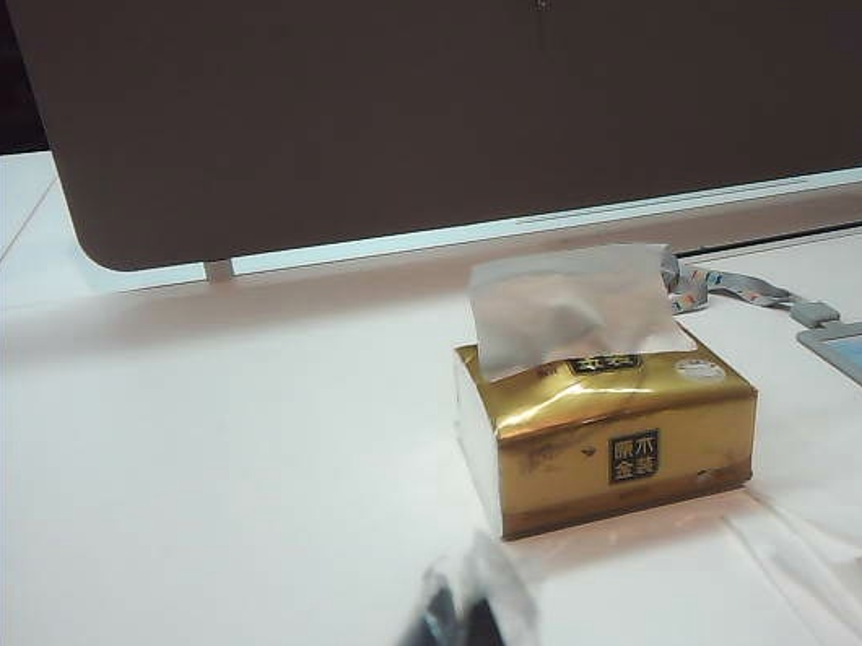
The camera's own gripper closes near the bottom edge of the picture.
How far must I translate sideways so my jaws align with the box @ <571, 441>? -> 1.0in to the right.
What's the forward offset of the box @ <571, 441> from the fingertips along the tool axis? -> 8.1in.
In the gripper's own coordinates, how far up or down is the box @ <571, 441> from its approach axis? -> 5.2in down.
